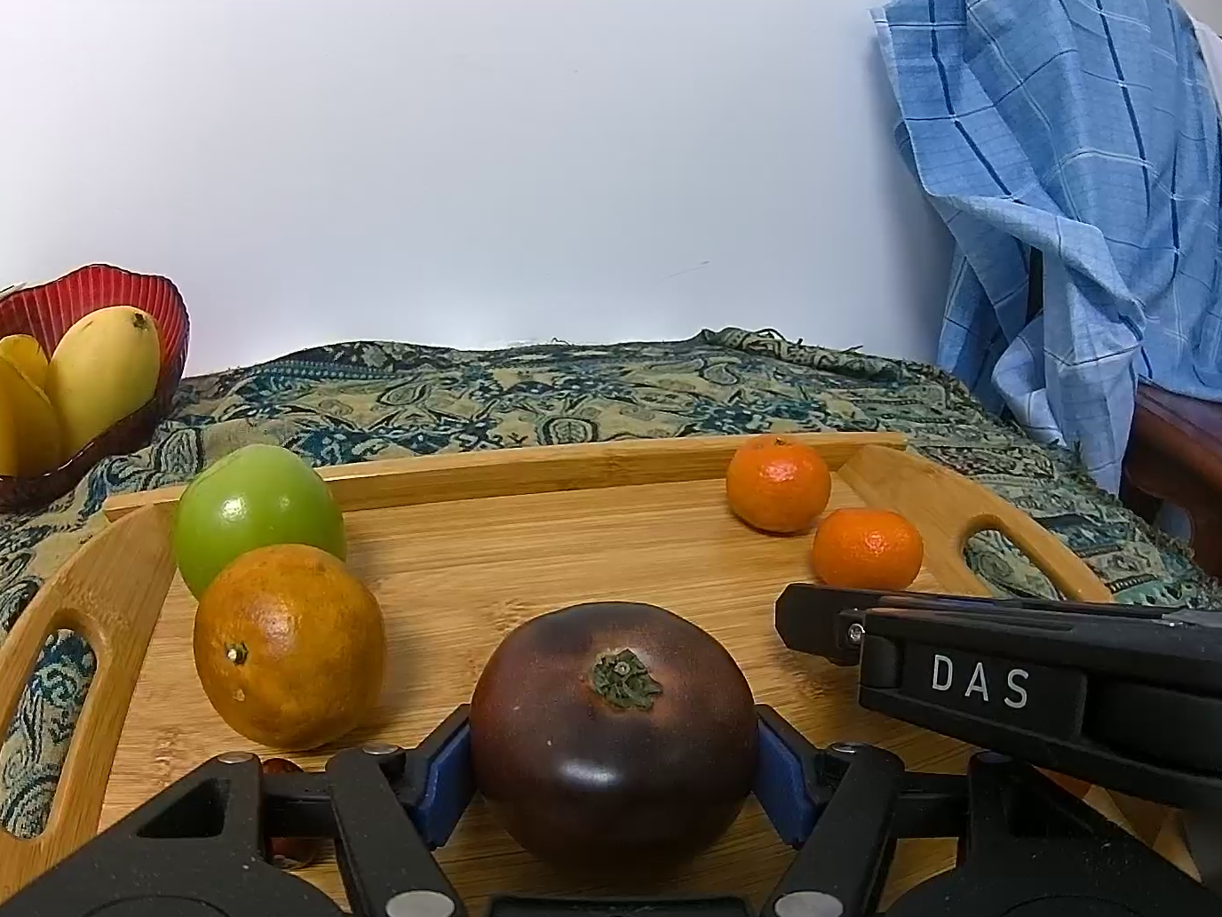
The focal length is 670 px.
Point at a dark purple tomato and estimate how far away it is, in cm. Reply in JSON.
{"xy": [609, 715], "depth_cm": 12.0}
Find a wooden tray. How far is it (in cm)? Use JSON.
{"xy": [466, 543], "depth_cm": 24.6}
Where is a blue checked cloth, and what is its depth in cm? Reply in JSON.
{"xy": [1058, 125], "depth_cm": 44.1}
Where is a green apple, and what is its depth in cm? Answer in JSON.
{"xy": [254, 498], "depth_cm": 17.8}
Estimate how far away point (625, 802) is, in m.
0.113
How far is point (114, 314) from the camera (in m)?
0.289
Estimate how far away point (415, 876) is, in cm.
6.6
